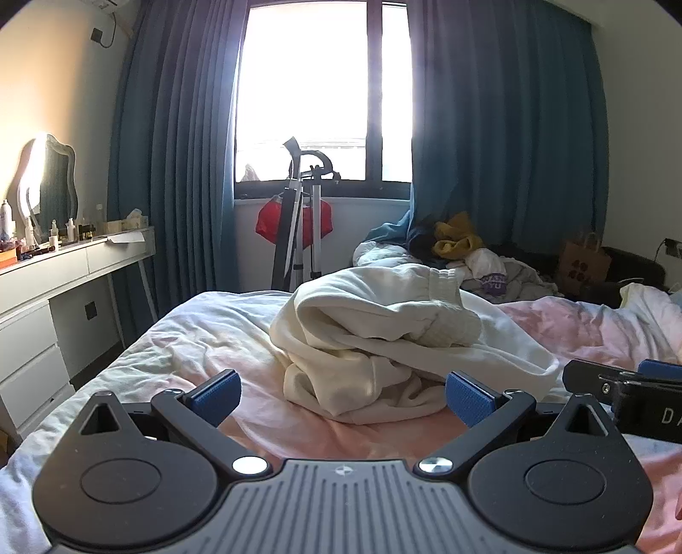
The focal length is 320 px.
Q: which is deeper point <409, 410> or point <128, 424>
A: Point <409, 410>
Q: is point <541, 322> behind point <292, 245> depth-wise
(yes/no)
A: No
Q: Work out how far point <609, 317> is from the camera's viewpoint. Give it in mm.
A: 566 millimeters
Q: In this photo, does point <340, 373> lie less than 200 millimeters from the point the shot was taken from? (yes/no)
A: No
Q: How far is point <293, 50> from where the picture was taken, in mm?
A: 1452 millimeters
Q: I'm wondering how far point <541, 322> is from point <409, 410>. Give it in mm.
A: 419 millimeters
